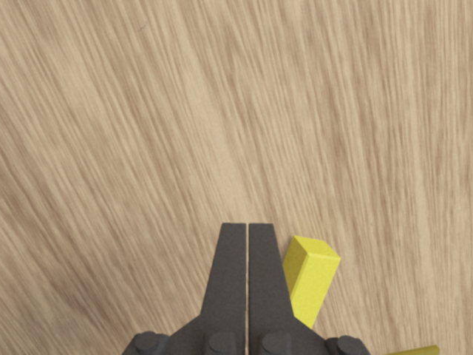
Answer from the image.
claw tip to the block at (309, 275) distance - 8.1 cm
